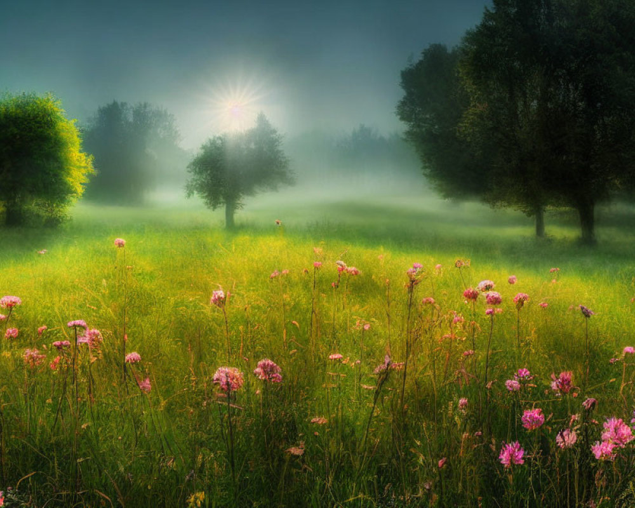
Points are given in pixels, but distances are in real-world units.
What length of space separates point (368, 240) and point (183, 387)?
14112mm

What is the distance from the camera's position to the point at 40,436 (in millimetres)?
2488

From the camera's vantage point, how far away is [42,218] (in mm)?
20188

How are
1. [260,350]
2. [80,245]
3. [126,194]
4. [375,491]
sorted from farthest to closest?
1. [126,194]
2. [80,245]
3. [260,350]
4. [375,491]

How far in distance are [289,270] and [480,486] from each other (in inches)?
242

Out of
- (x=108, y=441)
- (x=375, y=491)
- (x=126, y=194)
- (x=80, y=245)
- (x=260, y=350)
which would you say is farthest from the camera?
(x=126, y=194)

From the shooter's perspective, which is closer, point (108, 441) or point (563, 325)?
point (108, 441)

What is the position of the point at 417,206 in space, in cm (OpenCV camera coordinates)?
(1215, -575, 5053)

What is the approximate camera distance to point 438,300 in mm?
6500

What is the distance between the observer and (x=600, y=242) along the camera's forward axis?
18641 millimetres

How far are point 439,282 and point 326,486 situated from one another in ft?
20.9

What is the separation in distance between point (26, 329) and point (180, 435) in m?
3.63

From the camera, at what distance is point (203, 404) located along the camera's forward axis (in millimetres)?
2740

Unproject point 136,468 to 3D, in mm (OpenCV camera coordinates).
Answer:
(-943, 1118, 2162)

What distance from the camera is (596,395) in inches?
124

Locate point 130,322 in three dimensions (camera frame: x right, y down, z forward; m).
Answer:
(-2.33, 0.86, 5.17)

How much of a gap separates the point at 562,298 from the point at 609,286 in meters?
2.40

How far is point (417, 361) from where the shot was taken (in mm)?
3566

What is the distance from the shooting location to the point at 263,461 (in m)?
2.31

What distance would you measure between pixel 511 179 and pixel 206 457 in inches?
733

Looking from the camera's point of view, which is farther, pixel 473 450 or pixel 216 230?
pixel 216 230

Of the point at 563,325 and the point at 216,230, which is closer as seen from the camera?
the point at 563,325

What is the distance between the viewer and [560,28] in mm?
16891
